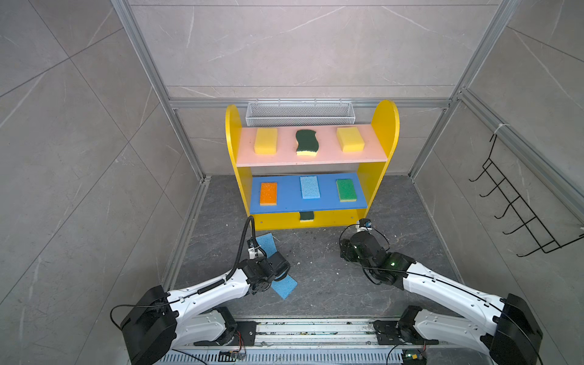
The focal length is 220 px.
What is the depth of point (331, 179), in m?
0.997
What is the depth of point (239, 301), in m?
0.822
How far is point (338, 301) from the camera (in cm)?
82.2
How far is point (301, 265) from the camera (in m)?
0.904
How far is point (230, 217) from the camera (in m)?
1.060
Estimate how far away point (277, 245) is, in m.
0.960
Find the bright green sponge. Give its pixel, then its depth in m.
(346, 192), 0.944 m
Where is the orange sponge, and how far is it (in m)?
(268, 191), 0.947 m
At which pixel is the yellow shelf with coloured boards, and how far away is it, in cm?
(308, 176), 100.7 cm
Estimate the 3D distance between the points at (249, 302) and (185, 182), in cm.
67.6
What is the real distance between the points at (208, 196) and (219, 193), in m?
0.056
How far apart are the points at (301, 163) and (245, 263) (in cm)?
34.5
